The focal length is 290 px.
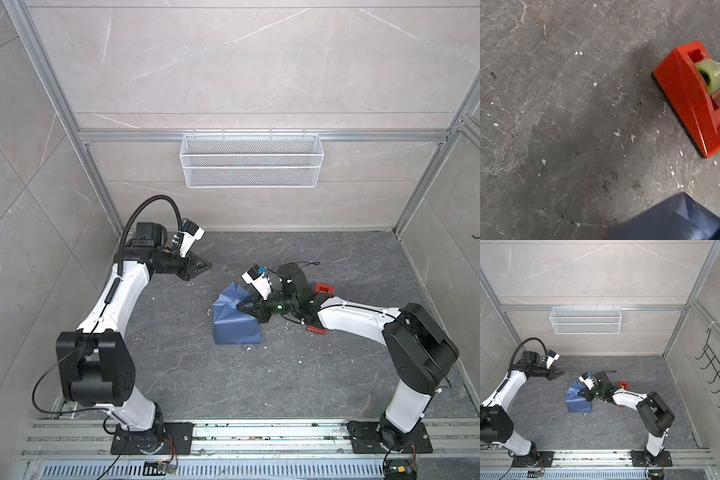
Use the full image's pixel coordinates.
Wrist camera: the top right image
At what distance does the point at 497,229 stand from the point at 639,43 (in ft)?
1.153

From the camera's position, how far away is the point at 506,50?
1.263 feet

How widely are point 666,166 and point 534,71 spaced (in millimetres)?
218

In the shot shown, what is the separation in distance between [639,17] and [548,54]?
0.203 metres

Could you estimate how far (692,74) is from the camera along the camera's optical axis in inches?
16.50

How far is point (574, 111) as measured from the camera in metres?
0.387

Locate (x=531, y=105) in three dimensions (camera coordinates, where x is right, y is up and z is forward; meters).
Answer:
(-0.087, 0.017, 0.366)

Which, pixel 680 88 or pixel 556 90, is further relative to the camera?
pixel 680 88

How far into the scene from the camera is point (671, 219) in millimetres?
220

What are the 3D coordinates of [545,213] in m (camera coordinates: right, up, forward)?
(-0.061, -0.096, 0.317)

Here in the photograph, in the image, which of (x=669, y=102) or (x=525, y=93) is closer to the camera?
(x=525, y=93)

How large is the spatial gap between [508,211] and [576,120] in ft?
0.449

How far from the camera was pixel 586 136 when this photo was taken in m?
0.379

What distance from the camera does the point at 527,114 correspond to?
35.7 cm

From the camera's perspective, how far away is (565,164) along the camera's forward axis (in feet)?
1.150

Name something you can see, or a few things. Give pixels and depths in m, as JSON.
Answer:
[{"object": "red tape dispenser", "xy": [701, 96], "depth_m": 0.419}]

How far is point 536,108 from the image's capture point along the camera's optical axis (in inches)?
14.44

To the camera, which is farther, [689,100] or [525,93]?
[689,100]
